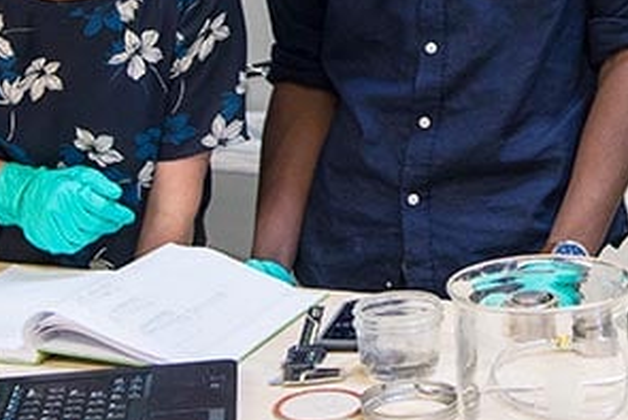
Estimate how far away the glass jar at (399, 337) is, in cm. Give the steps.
Opposite edges: (354, 328), (444, 328)
Actual span: about 8.9 cm
Span in the image = 444 - 354 = 90 px
Focal length: about 1680 px
Depth = focal length * actual span / span in the image = 1680 * 8.9 / 90 = 166.1 cm
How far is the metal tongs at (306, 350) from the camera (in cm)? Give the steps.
Opposite edges: (315, 304), (315, 383)
Actual span: about 7.8 cm
Span in the image = 383 - 304 = 79 px
Depth = focal length * actual span / span in the image = 1680 * 7.8 / 79 = 165.9 cm
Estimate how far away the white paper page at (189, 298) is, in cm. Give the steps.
Opposite edges: (44, 309), (309, 308)
Actual span: about 28.1 cm
Span in the image = sqrt((309 - 44)^2 + (309 - 308)^2) = 265 px
Depth = focal length * actual span / span in the image = 1680 * 28.1 / 265 = 178.1 cm
